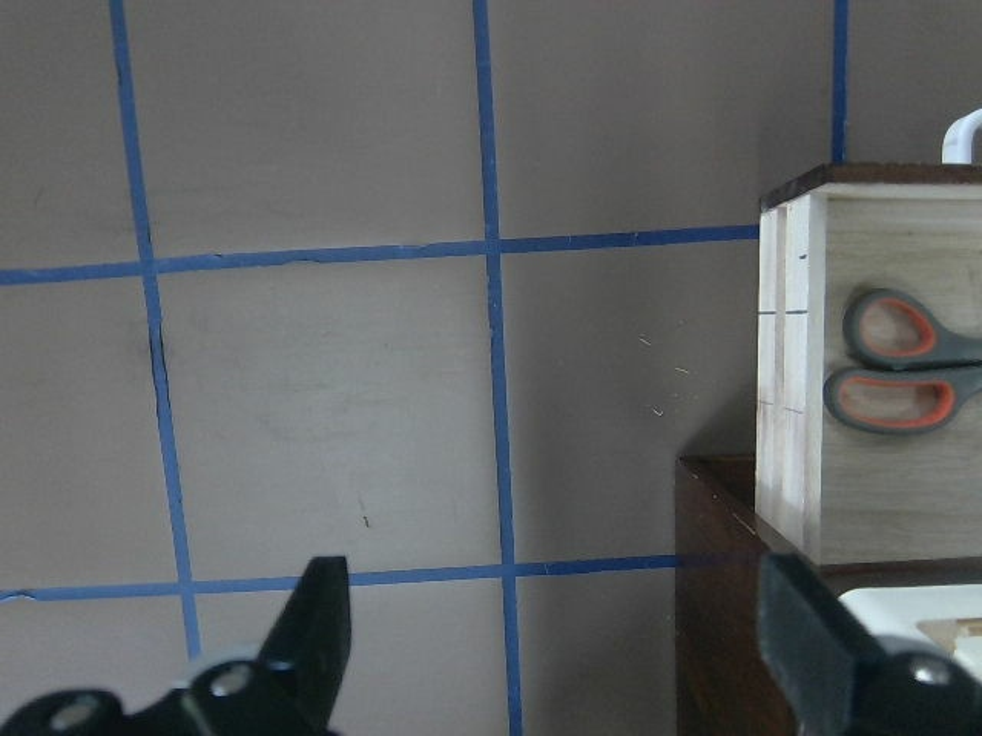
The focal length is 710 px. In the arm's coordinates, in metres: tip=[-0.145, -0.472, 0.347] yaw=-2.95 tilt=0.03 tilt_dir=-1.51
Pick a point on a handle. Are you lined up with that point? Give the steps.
Handle: at (915, 402)
Going straight down, the gripper lands at: (511, 411)
Error right in the picture: about 0.215 m
Error up in the picture: about 0.021 m
Picture right, in the arm's axes = (cos(yaw), sin(yaw)) = (cos(-2.95), sin(-2.95)) = (-0.982, -0.190)
Picture up, in the arm's axes = (-sin(yaw), cos(yaw)) = (0.190, -0.982)
Move = error right * picture right + error up * picture up = 0.215 * (-0.982, -0.190) + 0.021 * (0.190, -0.982) = (-0.207, -0.061) m
Target = tip + move = (-0.145, -0.472) + (-0.207, -0.061) = (-0.352, -0.533) m
Distance to move = sqrt((-0.207)^2 + (-0.061)^2) = 0.216 m
Lined up (within 0.02 m)? 0.216 >= 0.02, so no
